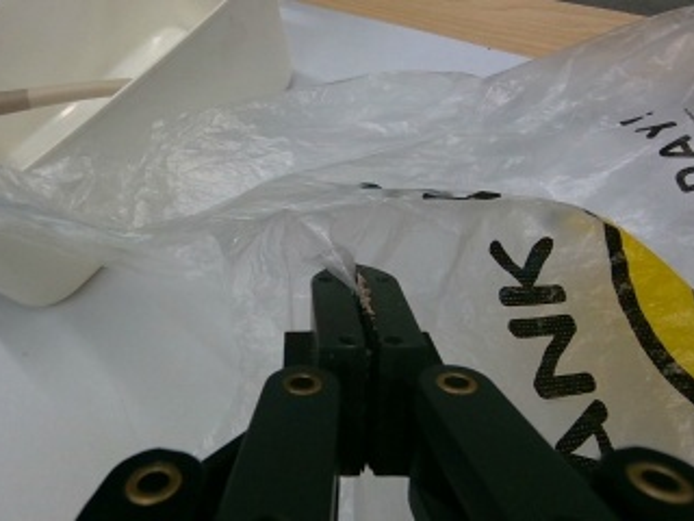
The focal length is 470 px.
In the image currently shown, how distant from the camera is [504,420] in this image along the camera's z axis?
6.2 centimetres

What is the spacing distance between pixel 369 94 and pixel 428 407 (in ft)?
0.85

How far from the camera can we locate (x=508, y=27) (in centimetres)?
38.6

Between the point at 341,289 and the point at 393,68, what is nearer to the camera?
the point at 341,289

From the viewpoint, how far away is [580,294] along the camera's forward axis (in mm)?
210

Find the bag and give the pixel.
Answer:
(521, 161)

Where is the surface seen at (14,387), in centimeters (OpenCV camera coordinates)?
(-19.7, 7.5, 26.1)

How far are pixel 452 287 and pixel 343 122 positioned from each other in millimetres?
130

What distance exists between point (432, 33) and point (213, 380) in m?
0.30

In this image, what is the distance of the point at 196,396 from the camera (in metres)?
0.24

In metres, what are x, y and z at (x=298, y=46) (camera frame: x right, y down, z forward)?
(-0.041, -0.179, 0.391)

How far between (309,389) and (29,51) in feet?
1.44

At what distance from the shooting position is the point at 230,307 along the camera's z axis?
0.26 meters

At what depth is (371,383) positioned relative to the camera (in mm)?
79

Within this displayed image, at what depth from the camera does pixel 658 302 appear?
200mm

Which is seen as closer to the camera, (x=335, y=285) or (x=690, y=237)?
(x=335, y=285)

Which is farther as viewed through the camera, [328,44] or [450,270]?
[328,44]

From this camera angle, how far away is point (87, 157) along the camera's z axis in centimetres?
24.2
